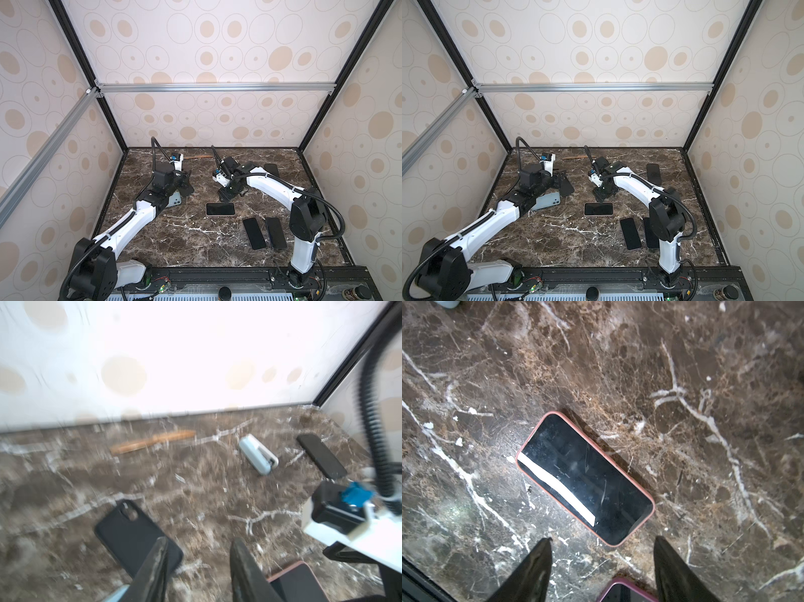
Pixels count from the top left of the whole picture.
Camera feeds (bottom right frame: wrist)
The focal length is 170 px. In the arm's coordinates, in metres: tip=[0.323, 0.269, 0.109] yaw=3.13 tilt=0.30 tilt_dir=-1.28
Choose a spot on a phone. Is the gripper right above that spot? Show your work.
Phone: pixel (585, 478)
Where the gripper would land: (607, 485)
Offset right in the image ~ -0.024 m
Offset up in the image ~ 0.006 m
Image right, in the arm's axes = (cos(yaw), sin(yaw)) = (cos(3.13), sin(3.13)) = (-1.000, 0.012)
Image up, in the arm's axes = (-sin(yaw), cos(yaw)) = (-0.012, -1.000)
Move = offset right * image right + offset up * image up = -0.024 * (-1.000, 0.012) + 0.006 * (-0.012, -1.000) = (0.024, -0.006) m
New position = tip + move = (0.323, 0.269) + (0.024, -0.006) = (0.347, 0.263) m
Length of the move = sqrt(0.024**2 + (-0.006)**2) = 0.025 m
Lined up (within 0.02 m)? 0.025 >= 0.02, so no
